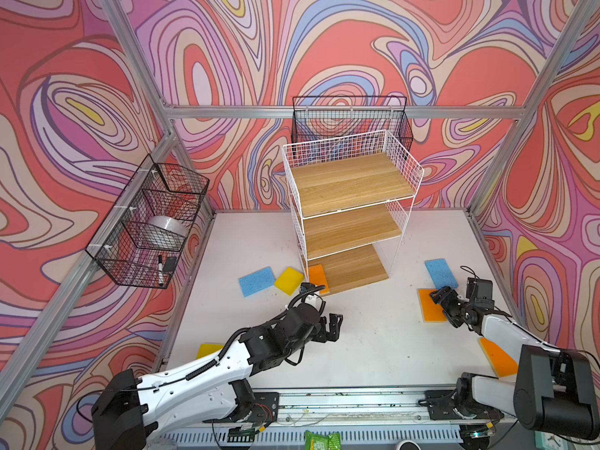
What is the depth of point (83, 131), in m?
0.63
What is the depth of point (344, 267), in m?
1.03
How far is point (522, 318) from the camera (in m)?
0.96
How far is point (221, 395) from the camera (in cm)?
60.4
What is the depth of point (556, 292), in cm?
81.7
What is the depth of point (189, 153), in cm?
103.9
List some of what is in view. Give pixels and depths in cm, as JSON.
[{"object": "green snack packet", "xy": [332, 441], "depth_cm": 68.8}]
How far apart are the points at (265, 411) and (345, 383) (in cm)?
22.9
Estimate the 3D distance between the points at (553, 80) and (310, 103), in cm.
75.7
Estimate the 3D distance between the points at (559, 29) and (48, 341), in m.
1.43
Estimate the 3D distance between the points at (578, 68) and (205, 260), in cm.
134.3
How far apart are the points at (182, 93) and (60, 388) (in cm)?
84.0
